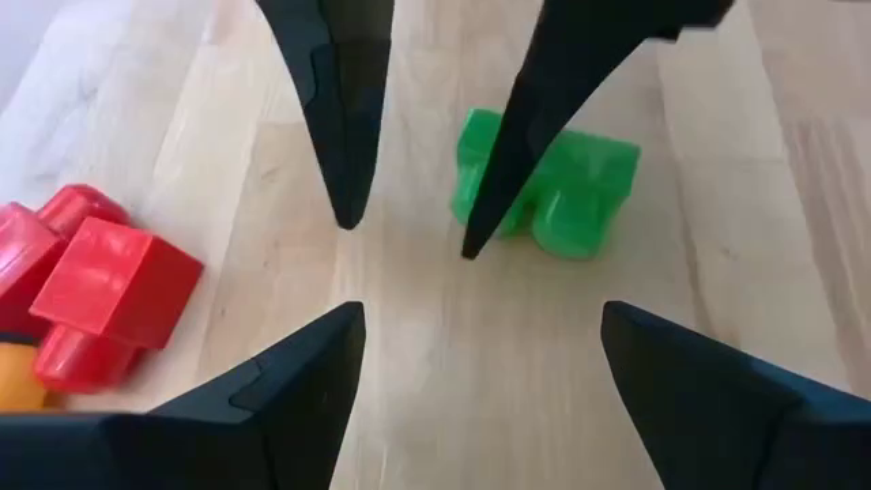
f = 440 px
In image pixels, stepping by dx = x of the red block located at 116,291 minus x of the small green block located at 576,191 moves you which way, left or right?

Left.

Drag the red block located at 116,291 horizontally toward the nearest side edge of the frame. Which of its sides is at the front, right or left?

Left.

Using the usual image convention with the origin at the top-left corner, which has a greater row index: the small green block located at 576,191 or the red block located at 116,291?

The red block.

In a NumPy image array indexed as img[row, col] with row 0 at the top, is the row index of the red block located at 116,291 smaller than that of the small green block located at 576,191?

No.

